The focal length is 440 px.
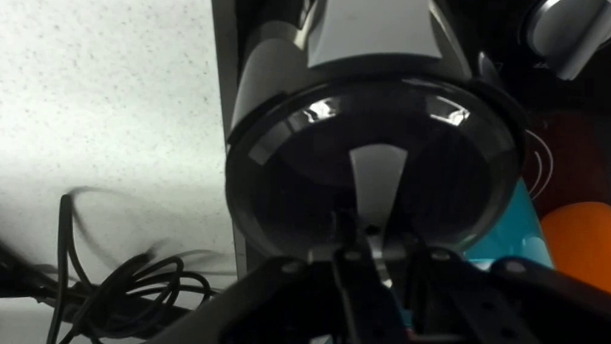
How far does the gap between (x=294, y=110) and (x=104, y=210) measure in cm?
28.6

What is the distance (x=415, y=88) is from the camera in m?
0.125

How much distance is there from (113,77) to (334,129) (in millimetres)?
165

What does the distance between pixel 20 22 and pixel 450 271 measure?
0.751 feet

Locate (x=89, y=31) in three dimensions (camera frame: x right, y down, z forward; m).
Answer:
(-0.109, -0.071, 0.221)

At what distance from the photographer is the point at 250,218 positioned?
16.6cm

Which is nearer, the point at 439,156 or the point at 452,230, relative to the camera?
the point at 439,156

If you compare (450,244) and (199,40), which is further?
(199,40)

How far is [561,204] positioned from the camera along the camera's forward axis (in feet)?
1.092

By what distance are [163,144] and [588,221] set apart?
299 mm

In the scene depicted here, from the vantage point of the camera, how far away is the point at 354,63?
0.125 m

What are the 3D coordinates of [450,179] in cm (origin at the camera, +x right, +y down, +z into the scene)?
(4.9, 0.3, 15.1)

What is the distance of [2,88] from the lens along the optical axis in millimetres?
252

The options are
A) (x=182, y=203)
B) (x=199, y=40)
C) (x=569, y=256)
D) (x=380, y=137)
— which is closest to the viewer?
(x=380, y=137)

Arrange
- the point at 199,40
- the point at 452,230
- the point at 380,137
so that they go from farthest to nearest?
the point at 199,40, the point at 452,230, the point at 380,137

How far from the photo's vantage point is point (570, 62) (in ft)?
0.672

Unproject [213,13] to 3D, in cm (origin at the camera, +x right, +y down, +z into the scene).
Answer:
(-4.3, -7.5, 20.8)

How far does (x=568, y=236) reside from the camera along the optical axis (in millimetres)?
318

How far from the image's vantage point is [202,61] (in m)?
0.236

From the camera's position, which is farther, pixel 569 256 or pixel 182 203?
pixel 182 203

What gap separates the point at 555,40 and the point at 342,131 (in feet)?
0.440

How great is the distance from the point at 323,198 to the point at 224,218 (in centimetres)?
22.5

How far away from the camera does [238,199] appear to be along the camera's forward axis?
0.160m
